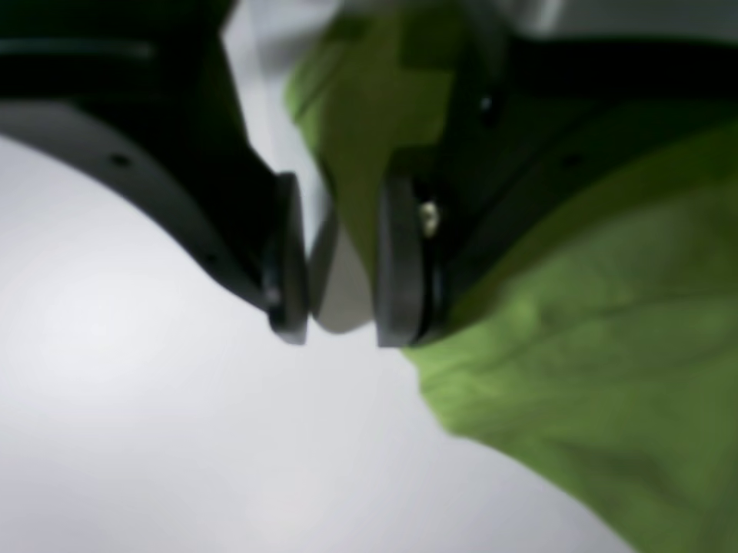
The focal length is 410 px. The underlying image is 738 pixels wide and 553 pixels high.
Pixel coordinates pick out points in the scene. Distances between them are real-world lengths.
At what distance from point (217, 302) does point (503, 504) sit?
0.095 meters

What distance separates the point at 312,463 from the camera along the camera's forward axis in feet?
0.367

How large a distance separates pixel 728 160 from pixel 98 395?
0.585ft

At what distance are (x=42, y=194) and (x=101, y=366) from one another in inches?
2.08

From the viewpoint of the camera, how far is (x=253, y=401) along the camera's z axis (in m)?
0.112

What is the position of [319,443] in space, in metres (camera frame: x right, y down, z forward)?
(-0.014, 0.046, 0.112)

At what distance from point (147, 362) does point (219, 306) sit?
0.083ft

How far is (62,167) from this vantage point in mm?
115

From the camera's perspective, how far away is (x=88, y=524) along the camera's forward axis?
0.359 ft

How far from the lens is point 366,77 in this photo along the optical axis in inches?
4.27

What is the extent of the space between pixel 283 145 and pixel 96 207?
0.188 feet

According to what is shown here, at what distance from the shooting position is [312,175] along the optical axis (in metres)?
0.111

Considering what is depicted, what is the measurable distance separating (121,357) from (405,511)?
0.089 meters

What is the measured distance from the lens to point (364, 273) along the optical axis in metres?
0.113

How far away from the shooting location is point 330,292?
0.113m

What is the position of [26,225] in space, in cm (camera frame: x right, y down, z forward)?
(-9.9, -1.5, 11.4)

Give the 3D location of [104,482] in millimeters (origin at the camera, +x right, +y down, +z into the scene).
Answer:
(-73, 57, 110)

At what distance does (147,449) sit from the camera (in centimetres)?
11.1
